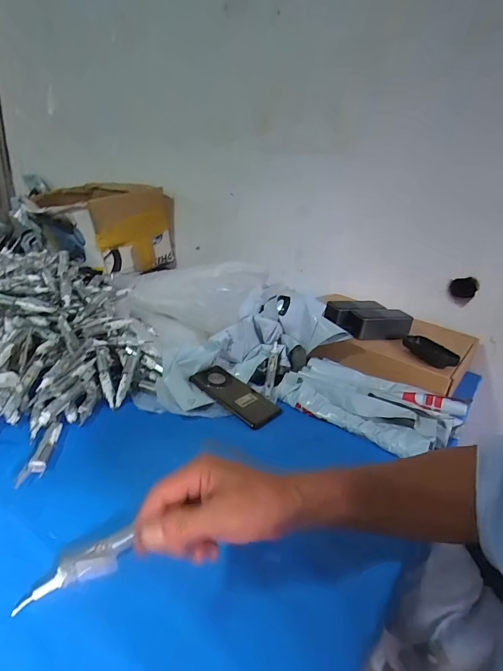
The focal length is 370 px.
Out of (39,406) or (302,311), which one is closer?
(39,406)

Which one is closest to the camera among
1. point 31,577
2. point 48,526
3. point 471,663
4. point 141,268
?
point 31,577

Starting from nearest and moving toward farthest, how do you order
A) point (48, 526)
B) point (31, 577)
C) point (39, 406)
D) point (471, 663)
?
1. point (31, 577)
2. point (48, 526)
3. point (39, 406)
4. point (471, 663)

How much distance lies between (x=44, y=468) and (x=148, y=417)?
15.9cm

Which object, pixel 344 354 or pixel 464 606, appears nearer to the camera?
pixel 344 354

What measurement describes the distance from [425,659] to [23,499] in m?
0.863

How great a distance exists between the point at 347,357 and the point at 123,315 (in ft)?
1.590

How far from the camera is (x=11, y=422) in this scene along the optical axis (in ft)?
1.802

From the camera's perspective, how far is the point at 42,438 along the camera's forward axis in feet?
1.721

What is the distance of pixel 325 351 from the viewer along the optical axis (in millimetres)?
745

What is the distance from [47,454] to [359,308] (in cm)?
61.8

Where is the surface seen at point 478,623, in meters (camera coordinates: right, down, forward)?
(0.487, 0.617, 0.796)

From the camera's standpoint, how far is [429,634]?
79.9 cm

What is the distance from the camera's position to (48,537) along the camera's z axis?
40.3 centimetres

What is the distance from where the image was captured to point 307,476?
1.076ft

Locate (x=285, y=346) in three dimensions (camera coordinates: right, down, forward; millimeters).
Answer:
(69, 23, 752)

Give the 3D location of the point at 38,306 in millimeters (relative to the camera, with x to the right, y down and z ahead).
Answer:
(-396, -54, 690)

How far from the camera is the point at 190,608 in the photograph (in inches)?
13.16

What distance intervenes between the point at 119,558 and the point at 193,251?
3.416 ft

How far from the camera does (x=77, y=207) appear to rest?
1.054 metres

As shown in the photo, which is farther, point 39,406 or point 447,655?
point 447,655

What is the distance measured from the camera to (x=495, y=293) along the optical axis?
2.569ft

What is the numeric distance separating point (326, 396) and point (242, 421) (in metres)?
0.151
